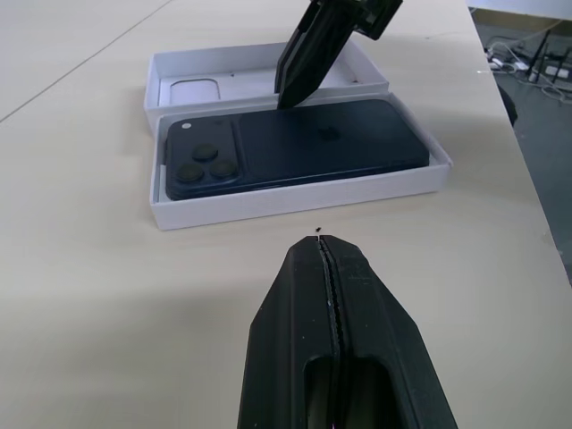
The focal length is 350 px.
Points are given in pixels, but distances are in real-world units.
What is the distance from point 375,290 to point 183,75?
0.29 metres

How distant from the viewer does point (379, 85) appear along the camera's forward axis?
0.25 m

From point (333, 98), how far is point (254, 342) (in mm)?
217

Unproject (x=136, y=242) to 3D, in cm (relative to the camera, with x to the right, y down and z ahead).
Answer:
(-7.7, 1.4, 18.0)

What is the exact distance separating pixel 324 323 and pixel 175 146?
175mm

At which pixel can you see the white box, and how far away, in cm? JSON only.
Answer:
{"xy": [394, 182], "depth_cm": 19.7}

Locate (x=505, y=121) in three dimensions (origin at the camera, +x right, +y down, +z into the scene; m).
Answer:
(0.164, -0.070, 0.260)

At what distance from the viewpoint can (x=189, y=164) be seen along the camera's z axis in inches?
7.79

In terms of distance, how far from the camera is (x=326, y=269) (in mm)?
75

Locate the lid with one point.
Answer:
(260,79)

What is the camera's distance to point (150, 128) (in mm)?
253

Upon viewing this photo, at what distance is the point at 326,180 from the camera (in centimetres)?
19.6

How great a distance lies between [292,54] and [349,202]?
10.8 cm

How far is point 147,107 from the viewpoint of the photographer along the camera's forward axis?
23.5 centimetres

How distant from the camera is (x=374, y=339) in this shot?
0.06m

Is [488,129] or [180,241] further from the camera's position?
[488,129]

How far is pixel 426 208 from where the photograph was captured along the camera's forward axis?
0.20 meters

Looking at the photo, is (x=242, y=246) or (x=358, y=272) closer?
(x=358, y=272)

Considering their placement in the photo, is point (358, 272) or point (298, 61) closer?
point (358, 272)
